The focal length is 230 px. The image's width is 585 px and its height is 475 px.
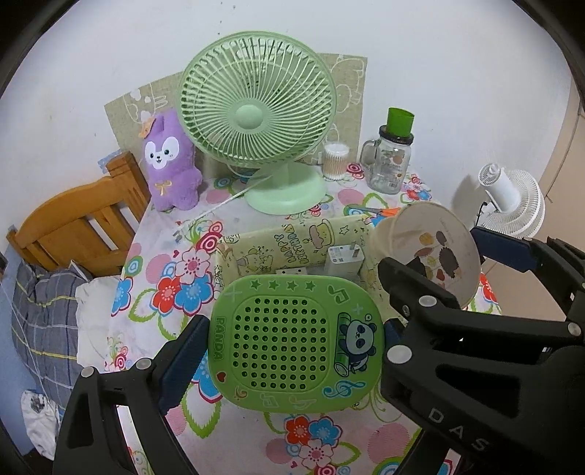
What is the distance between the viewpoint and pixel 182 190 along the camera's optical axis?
412mm

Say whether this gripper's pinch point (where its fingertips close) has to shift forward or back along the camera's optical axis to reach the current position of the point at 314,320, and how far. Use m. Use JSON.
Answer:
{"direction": "back", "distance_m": 0.021}

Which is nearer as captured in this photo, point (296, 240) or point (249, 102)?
point (249, 102)

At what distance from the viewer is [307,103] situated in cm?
22.1

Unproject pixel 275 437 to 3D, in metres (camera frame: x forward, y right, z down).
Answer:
(0.205, -0.024, 0.220)

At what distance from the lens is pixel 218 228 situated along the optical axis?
1.346 ft

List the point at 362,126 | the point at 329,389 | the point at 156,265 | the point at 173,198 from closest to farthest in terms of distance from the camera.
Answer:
the point at 329,389
the point at 156,265
the point at 173,198
the point at 362,126

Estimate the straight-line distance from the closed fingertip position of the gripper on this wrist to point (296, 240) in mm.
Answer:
166

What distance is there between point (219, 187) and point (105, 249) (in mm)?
547

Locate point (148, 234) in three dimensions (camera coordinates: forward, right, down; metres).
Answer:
(0.412, -0.317, -0.045)

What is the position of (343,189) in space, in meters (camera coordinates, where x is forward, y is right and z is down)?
(0.466, 0.106, -0.144)

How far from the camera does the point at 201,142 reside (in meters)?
0.284

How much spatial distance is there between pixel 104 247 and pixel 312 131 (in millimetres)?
801

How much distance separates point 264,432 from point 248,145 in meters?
0.367

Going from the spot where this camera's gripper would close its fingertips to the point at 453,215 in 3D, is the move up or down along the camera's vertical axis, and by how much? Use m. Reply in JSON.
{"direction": "up", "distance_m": 0.062}

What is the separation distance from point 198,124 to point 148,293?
28.6cm

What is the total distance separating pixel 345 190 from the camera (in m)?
0.464

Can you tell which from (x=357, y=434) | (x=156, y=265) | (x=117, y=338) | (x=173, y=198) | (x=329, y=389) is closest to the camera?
(x=329, y=389)

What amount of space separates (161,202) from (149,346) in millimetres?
307

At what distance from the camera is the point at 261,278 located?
117mm

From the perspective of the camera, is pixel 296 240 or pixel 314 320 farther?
pixel 296 240

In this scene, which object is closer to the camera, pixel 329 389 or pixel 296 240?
pixel 329 389

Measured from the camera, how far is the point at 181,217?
1.438 feet

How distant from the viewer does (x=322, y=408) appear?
91 millimetres

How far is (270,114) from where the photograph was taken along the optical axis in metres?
0.230

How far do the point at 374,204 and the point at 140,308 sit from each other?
1.610ft

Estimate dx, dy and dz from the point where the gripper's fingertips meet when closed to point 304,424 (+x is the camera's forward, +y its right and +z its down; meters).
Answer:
(0.085, 0.012, 0.169)
